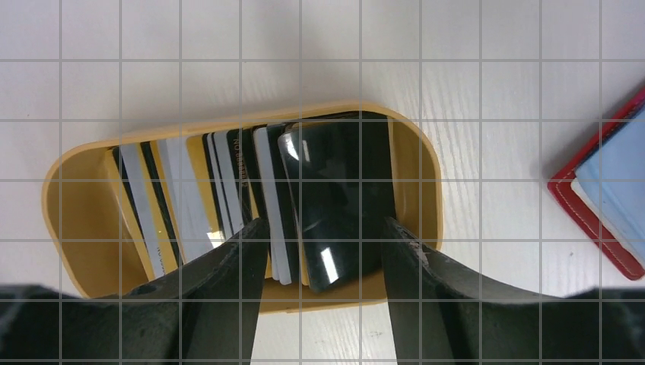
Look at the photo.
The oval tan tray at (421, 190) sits 6.3 in from the camera.
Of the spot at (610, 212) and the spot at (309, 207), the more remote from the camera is the spot at (610, 212).
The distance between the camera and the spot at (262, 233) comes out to 5.2 in.
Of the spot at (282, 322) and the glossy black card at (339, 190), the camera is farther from the spot at (282, 322).
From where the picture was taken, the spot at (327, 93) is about 7.0 in away.
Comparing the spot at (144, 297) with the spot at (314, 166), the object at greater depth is the spot at (314, 166).
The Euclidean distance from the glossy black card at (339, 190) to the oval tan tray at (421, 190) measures 1.6 in.
